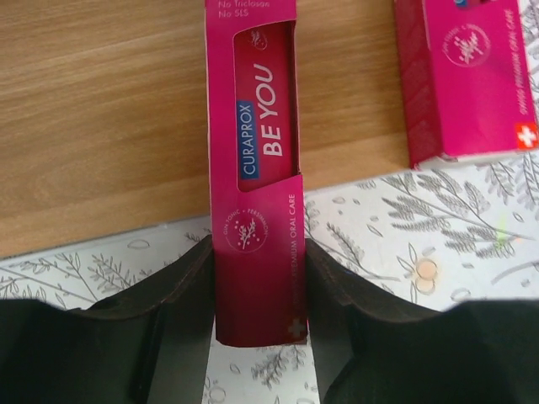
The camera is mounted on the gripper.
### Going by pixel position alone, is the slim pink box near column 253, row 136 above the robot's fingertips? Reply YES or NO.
YES

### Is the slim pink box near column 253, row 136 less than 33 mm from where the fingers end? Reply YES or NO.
NO

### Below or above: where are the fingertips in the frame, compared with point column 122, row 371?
above

